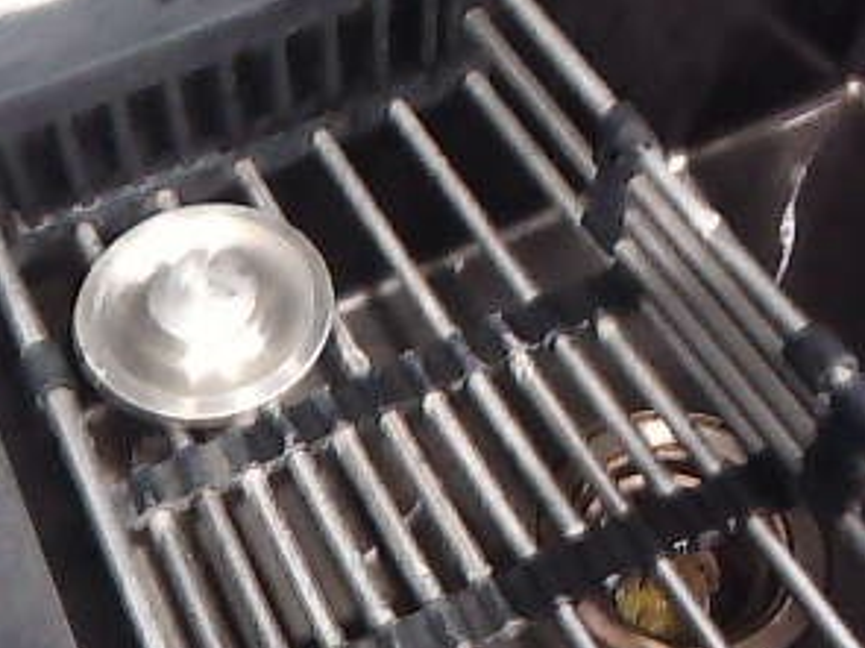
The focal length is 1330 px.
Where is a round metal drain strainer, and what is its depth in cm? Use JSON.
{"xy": [209, 306], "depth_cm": 43.3}
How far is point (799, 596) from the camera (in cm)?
38.5
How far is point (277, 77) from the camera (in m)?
0.471
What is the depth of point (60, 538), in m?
0.362
